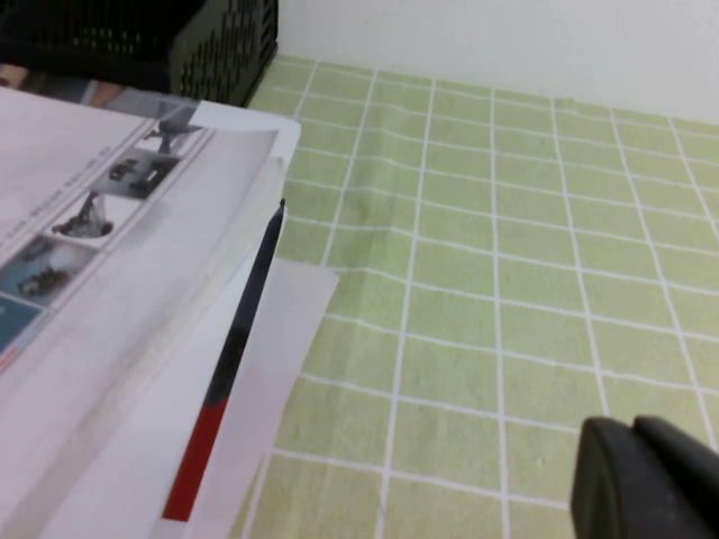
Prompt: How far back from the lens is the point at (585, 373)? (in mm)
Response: ~370 millimetres

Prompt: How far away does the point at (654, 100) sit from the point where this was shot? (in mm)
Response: ~596 millimetres

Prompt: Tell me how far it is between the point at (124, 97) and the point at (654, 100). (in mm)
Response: ~476 millimetres

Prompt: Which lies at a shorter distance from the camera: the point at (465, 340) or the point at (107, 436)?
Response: the point at (107, 436)

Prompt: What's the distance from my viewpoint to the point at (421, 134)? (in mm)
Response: ~536 millimetres

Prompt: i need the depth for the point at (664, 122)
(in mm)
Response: ~593 millimetres

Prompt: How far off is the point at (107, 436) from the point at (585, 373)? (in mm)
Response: ~276 millimetres

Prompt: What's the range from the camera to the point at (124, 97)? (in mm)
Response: ~298 millimetres

